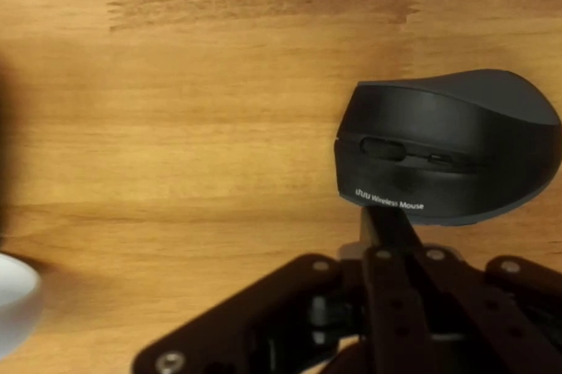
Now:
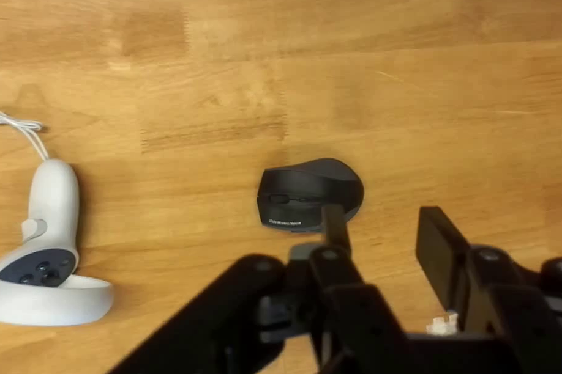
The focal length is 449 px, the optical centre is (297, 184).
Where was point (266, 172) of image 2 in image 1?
[359, 89]
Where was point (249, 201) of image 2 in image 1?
[320, 146]
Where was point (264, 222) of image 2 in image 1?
[345, 192]
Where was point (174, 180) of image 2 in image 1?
[174, 92]
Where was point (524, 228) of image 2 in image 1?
out of view
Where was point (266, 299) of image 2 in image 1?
on the gripper
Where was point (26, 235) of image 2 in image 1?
out of view
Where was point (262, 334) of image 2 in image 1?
on the gripper
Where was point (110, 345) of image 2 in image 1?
[64, 367]
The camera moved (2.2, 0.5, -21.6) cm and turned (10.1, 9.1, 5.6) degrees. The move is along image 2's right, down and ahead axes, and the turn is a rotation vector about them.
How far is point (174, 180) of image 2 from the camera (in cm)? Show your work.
Match in image 1: (174, 92)
Lens distortion: small
Without the rotation = (174, 92) rotated by (-10.1, -9.1, -5.6) degrees = (91, 186)
Disparity in x = 91 − 174 = -83 px
Pixels from centre = 91 − 297 = -206 px
Depth = (focal length × move right − pixels from centre × move ahead) / disparity = (449 × 2.2 − (-206) × (-21.6)) / (-83) = (987.8 − 4449.6) / (-83) = -3461.8 / (-83) = 41.7 cm
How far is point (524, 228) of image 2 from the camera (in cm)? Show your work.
Match in image 1: out of view, so can't triangulate
Depth by eye ≈ 48.7 cm
